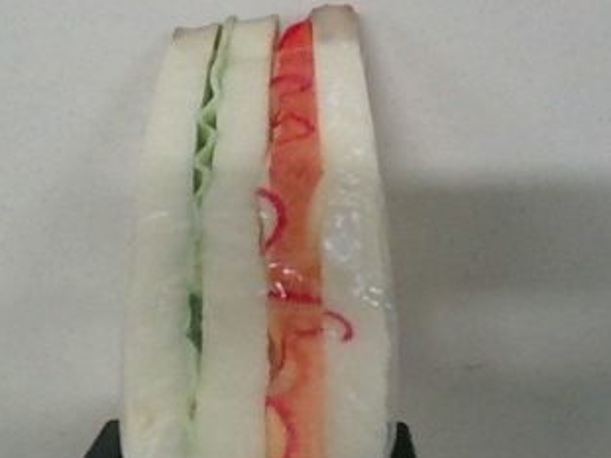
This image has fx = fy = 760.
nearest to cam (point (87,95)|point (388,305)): Point (388,305).
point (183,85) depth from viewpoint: 16 cm.
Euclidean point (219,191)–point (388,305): 4 cm.
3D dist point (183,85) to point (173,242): 4 cm.
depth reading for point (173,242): 14 cm.
